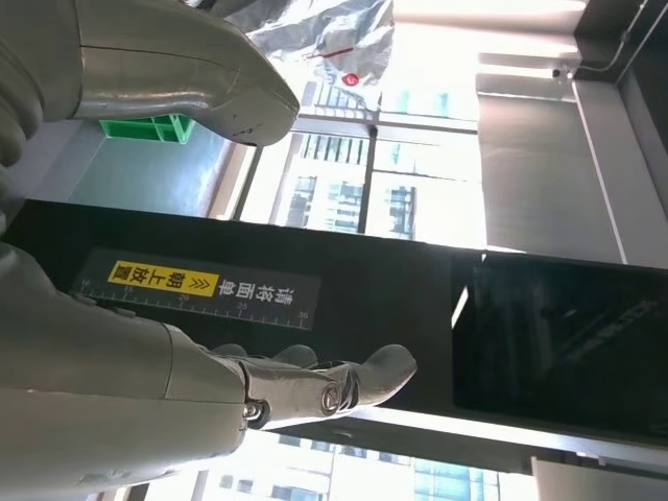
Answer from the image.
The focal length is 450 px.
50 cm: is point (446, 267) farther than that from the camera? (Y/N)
N

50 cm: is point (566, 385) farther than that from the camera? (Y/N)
N

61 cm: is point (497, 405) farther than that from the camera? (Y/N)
N

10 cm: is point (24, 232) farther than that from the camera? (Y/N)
Y

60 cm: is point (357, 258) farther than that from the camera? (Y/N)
N

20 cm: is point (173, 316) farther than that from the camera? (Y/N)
Y

